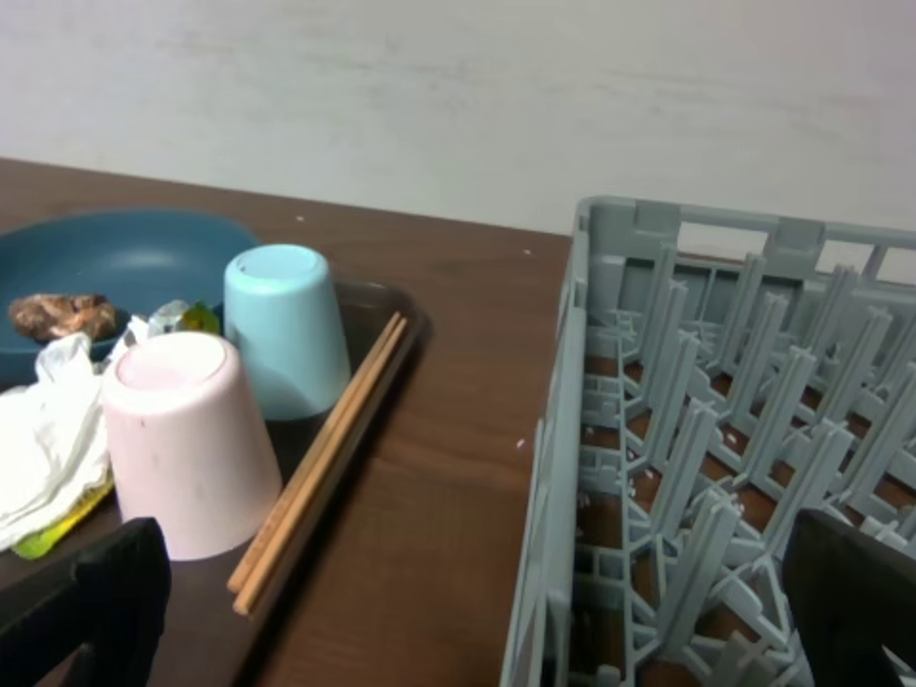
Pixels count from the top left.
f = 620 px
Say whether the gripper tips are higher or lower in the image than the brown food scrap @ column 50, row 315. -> The gripper tips are lower in the image.
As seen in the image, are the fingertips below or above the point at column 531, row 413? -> In the image, the fingertips are below the point at column 531, row 413.
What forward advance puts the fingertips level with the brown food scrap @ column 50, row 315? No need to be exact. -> Around 29 cm forward.
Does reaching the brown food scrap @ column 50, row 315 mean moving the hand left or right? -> That's left.
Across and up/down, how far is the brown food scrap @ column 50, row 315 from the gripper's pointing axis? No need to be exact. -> It's 27 cm left and 8 cm down.
